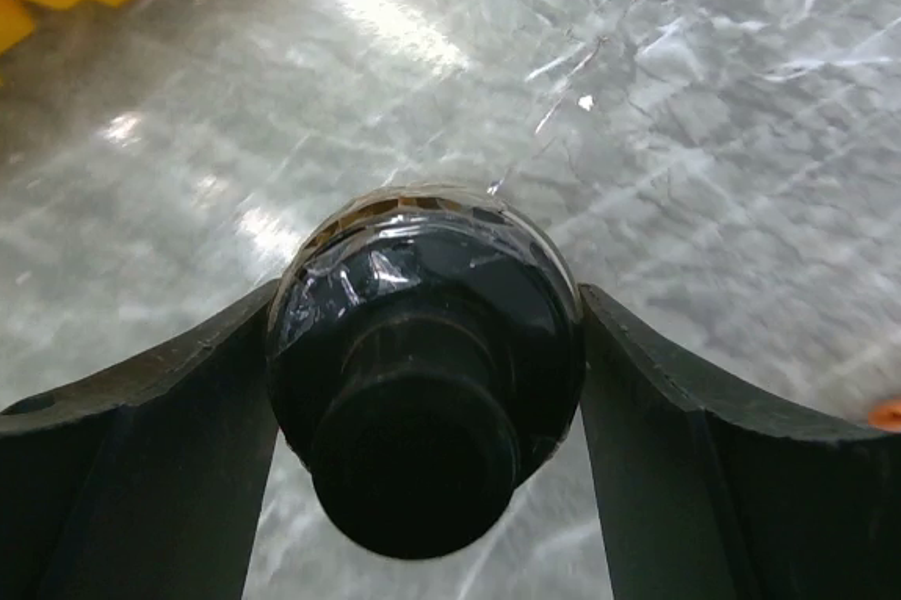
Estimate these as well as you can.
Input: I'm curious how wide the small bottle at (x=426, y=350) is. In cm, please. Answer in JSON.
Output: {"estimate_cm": 6.0}
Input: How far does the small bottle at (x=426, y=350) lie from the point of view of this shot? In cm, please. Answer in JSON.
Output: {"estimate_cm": 9.4}
